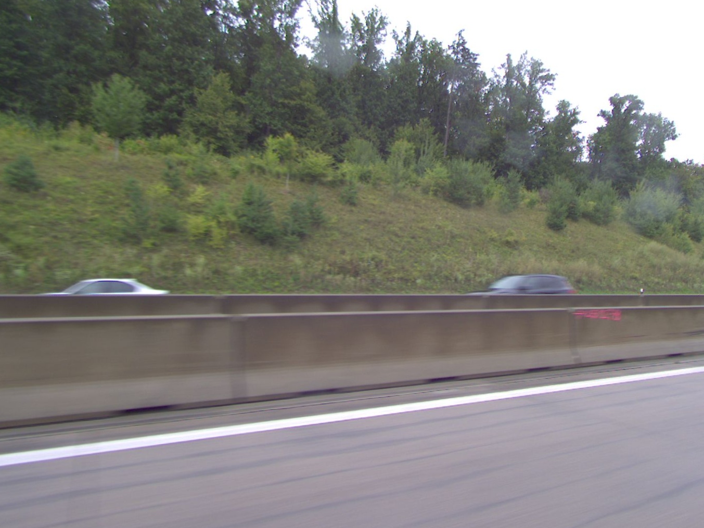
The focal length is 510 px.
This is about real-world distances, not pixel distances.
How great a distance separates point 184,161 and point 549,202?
1413 inches

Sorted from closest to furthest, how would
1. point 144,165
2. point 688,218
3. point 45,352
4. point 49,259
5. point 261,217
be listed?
point 45,352 → point 49,259 → point 261,217 → point 144,165 → point 688,218

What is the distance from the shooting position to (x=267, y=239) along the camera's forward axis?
3338 centimetres

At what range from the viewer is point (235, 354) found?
6.39 metres

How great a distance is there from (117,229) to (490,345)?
88.4 feet

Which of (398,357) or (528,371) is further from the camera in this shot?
(528,371)

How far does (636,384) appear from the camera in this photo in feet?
23.1

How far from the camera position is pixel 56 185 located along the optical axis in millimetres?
31953

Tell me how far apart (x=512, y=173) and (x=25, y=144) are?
43069mm

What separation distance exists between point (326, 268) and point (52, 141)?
68.2ft

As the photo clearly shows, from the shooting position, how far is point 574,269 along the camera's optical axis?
43.9 meters

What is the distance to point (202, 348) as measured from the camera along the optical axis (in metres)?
6.25

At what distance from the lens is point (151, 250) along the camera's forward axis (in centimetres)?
2797

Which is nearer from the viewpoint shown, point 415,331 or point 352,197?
point 415,331

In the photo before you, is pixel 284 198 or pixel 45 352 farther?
pixel 284 198

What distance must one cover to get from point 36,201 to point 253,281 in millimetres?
12654

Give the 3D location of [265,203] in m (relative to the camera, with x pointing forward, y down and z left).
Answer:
(34.02, -3.76, 5.56)

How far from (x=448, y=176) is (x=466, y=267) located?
46.6 feet

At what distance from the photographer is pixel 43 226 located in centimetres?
2850

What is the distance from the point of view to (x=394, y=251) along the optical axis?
3707cm

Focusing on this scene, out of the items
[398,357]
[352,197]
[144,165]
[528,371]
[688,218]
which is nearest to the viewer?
[398,357]

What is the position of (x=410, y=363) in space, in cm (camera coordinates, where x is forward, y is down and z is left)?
(743, 140, -87)

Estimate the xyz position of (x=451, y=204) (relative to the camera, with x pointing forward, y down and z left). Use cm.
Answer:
(4882, -548, -959)
